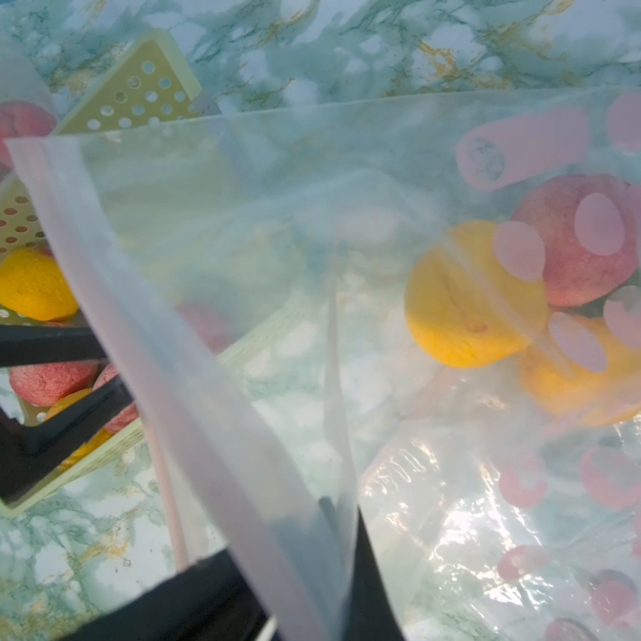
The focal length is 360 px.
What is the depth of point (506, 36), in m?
0.262
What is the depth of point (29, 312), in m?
0.324
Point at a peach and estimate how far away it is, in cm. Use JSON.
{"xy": [561, 217], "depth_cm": 23.6}
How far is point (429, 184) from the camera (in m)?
0.270
